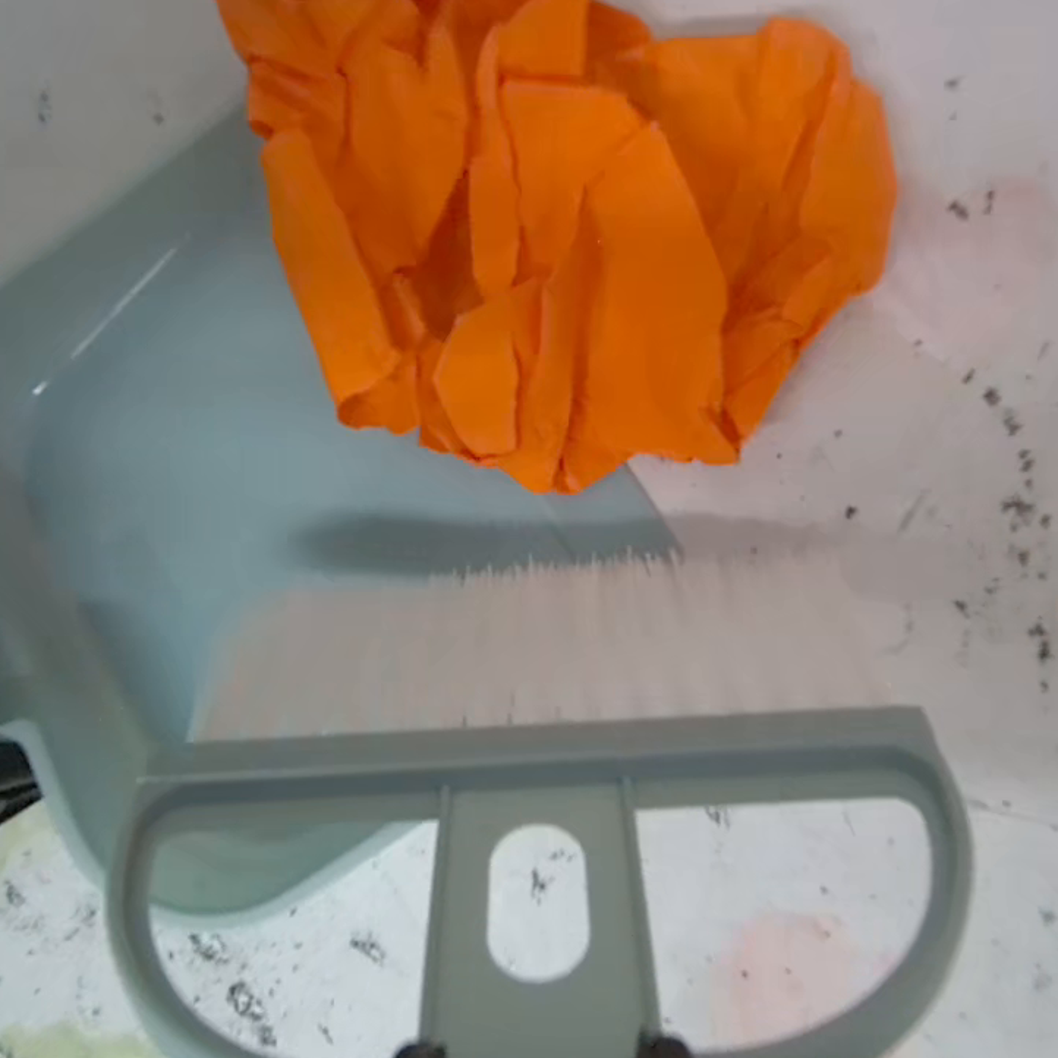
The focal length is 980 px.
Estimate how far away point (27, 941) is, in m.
0.20
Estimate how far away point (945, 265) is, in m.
0.17
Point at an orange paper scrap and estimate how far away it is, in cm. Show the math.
Position in the image: (583, 217)
Endpoints: (249, 84), (821, 327)
Apparent span = √((821 − 249)² + (327 − 84)²) = 621 px
Physical span ≈ 10.7 cm
Distance = focal length × physical span / apparent span = 980 × 10.7 / 621 = 16.9 cm
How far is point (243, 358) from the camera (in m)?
0.20
